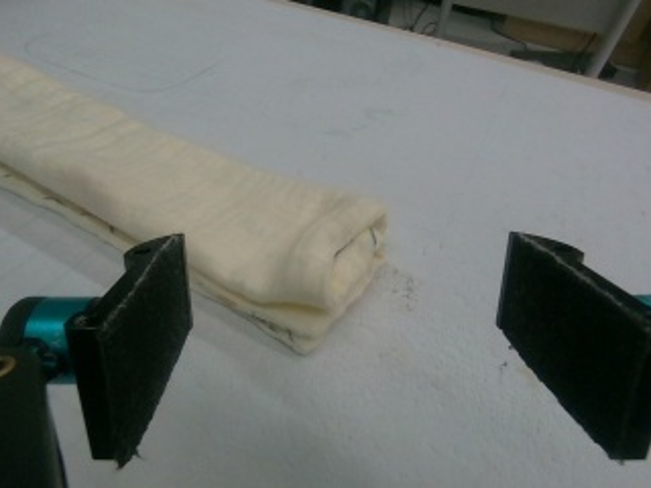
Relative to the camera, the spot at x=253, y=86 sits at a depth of 31.7cm.
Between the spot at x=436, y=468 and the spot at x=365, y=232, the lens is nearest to the spot at x=436, y=468.
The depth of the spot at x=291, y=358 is 16.6cm.
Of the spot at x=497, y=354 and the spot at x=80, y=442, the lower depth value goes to the spot at x=80, y=442.
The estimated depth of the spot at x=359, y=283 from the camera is 18.3cm.
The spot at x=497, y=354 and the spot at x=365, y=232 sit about 7.1cm from each other.
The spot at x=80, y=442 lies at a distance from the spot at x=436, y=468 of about 11.4cm.
